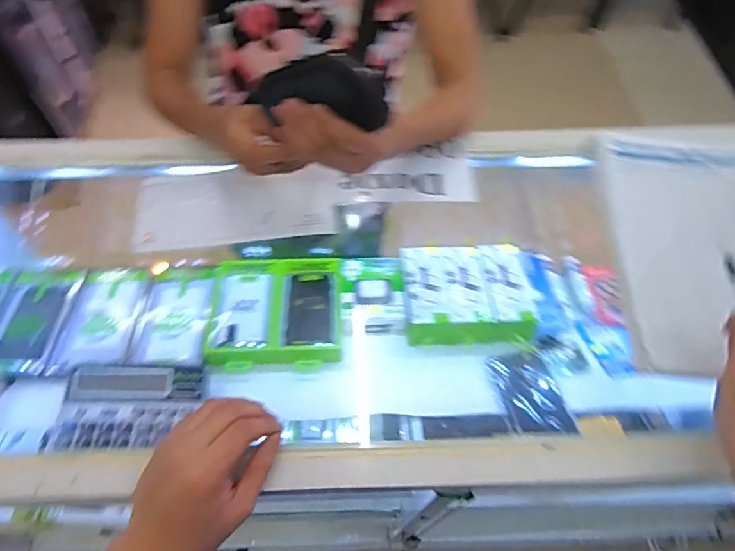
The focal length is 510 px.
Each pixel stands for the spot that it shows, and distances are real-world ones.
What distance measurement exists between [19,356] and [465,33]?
0.755 meters

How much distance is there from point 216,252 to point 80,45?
1.600 metres

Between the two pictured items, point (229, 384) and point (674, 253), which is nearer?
point (674, 253)

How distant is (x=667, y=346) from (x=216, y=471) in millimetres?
409

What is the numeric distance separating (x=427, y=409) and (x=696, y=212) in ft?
1.351

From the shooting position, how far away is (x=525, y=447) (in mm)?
448

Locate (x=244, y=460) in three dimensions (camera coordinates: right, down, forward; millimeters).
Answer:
(-98, 147, 400)

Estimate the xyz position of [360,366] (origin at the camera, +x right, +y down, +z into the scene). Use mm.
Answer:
(-11, 136, 755)

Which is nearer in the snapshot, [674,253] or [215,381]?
[674,253]

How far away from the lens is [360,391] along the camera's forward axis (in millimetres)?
744

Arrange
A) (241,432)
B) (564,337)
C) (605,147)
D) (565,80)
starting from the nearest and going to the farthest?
(241,432) < (605,147) < (564,337) < (565,80)

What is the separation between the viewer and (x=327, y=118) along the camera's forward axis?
0.422 meters

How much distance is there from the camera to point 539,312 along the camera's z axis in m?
0.752

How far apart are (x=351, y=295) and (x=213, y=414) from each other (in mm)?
405

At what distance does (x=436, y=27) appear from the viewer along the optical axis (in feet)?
2.106

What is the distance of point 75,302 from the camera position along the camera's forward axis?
78.0cm

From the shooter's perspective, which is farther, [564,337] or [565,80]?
[565,80]

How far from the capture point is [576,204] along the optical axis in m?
0.877

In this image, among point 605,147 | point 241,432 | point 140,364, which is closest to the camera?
point 241,432

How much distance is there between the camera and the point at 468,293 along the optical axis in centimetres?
76.9

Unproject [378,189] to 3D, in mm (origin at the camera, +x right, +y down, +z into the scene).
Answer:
(12, -97, 576)

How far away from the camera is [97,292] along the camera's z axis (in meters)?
0.792

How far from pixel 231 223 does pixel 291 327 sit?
25.5cm
